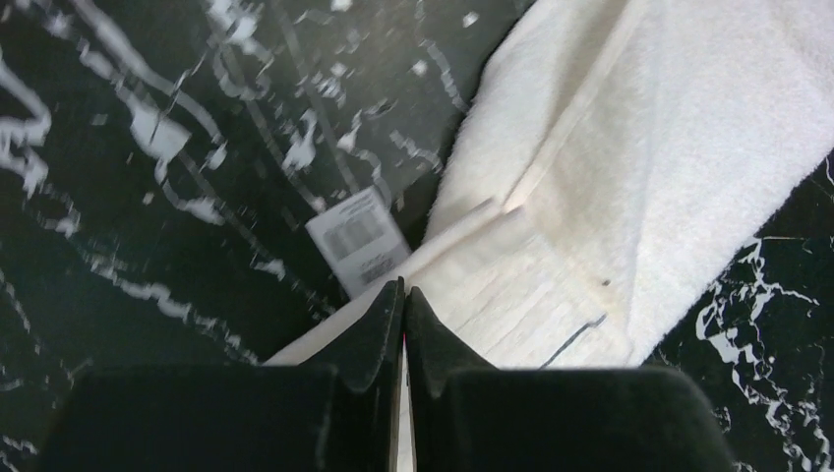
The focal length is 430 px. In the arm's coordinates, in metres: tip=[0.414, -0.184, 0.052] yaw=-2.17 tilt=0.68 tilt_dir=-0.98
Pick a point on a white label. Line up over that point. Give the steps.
White label: at (354, 231)
Where the gripper would land: (383, 265)
Error right in the image ≈ -0.012 m
Error up in the image ≈ 0.015 m
Image right, in the arm's axes = (cos(yaw), sin(yaw)) = (cos(-2.17), sin(-2.17)) = (-0.564, -0.826)
Image up, in the arm's axes = (-sin(yaw), cos(yaw)) = (0.826, -0.564)
Move = error right · image right + error up · image up = -0.012 · (-0.564, -0.826) + 0.015 · (0.826, -0.564) = (0.019, 0.001) m
New position = tip + move = (0.414, -0.184) + (0.019, 0.001) = (0.433, -0.183) m
Length of the move = √(0.019² + 0.001²) = 0.019 m
Lined up already (within 0.02 m)? 0.019 < 0.02, so yes
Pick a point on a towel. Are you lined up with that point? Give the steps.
Towel: at (647, 132)
Where the gripper would land: (383, 265)
Error right in the image ≈ 0.097 m
Error up in the image ≈ 0.054 m
Image right, in the arm's axes = (cos(yaw), sin(yaw)) = (cos(-2.17), sin(-2.17)) = (-0.564, -0.826)
Image up, in the arm's axes = (-sin(yaw), cos(yaw)) = (0.826, -0.564)
Move = error right · image right + error up · image up = 0.097 · (-0.564, -0.826) + 0.054 · (0.826, -0.564) = (-0.010, -0.111) m
New position = tip + move = (0.414, -0.184) + (-0.010, -0.111) = (0.404, -0.295) m
Length of the move = √((-0.010)² + (-0.111)²) = 0.111 m
Lined up (within 0.02 m)? 0.111 ≥ 0.02, so no
